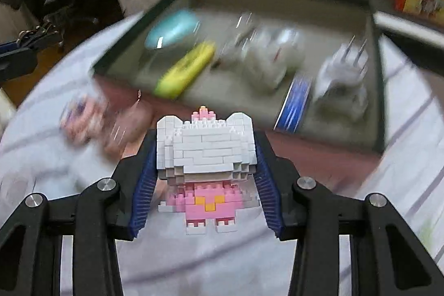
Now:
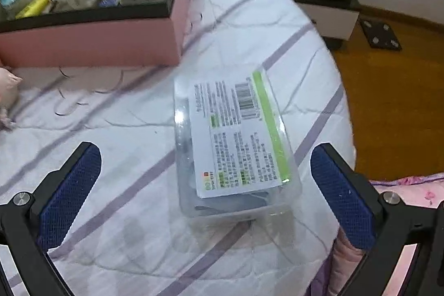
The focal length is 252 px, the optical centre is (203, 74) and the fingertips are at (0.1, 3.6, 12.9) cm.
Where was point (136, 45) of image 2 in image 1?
[338, 165]
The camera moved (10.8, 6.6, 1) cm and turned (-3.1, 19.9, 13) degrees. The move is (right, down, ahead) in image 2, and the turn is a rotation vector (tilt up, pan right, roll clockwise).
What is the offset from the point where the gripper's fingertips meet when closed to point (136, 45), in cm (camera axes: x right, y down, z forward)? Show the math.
Match in image 1: (338, 165)
Lens distortion: too large to triangulate
Depth by eye: about 19.1 cm
Right of the camera: about -5.3 cm
Down from the camera: about -2.3 cm
Offset = (right, down, depth) - fingertips = (-5.3, -2.3, 19.1) - (0.1, 3.6, 12.9) = (-5.4, -5.9, 6.2) cm
Would the fingertips close on that exact spot? no
